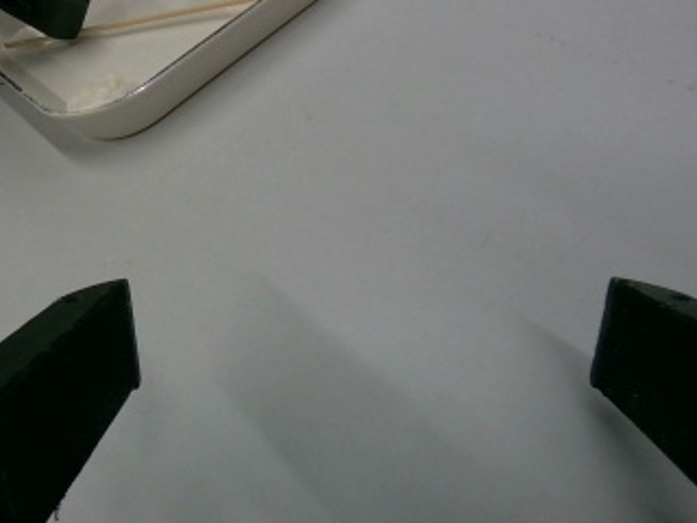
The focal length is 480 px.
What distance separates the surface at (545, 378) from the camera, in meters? 0.105 m
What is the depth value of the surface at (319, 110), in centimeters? 16.7 cm
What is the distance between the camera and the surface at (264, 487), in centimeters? 10.0 cm
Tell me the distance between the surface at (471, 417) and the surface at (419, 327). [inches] 0.9 in
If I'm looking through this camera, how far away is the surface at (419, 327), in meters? 0.116 m
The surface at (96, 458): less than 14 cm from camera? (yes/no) Yes
